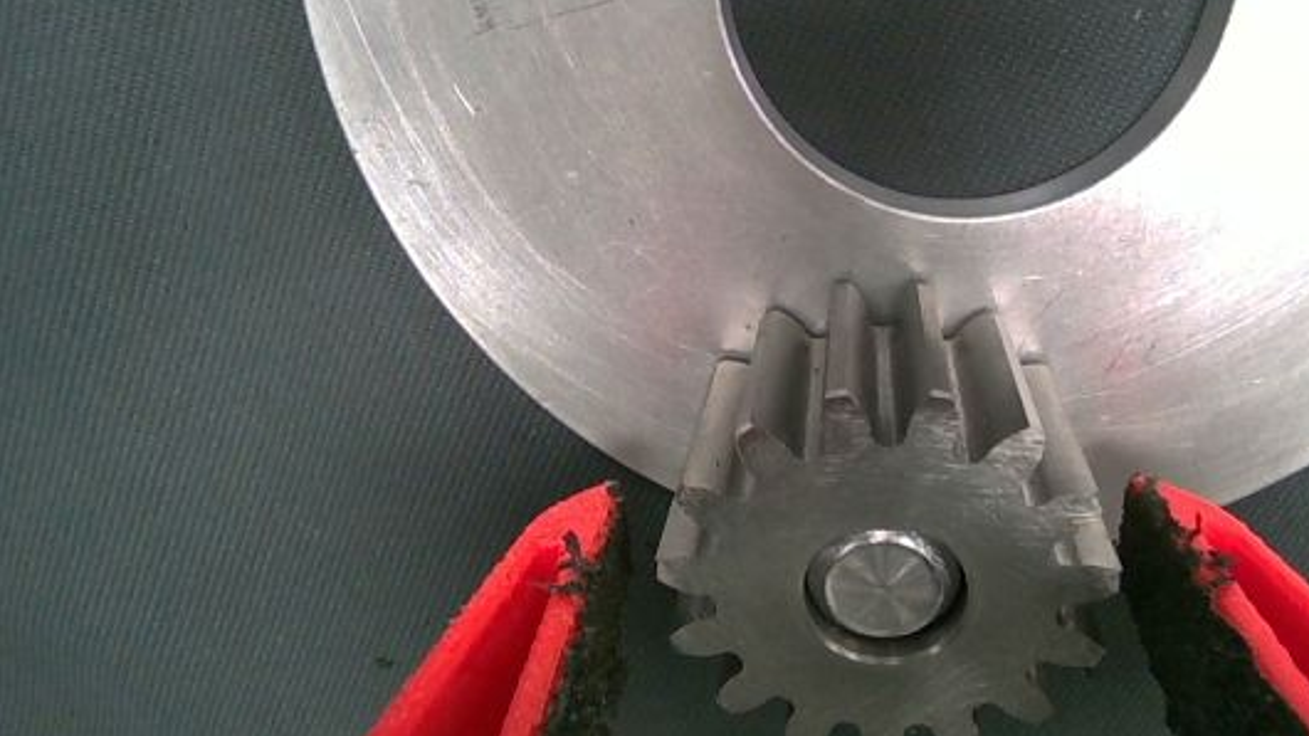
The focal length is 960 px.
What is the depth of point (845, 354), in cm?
8.8
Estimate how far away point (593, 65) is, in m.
0.10
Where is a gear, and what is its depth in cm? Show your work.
Location: (887, 534)
Edge pixels: (689, 461), (1108, 594)
Size in the image = √((1108 - 689)² + (594 - 461)²) = 440 px
True size ≈ 3.9 cm
Distance = focal length × true size / size in the image = 960 × 3.9 / 440 = 8.5 cm
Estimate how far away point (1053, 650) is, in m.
0.09
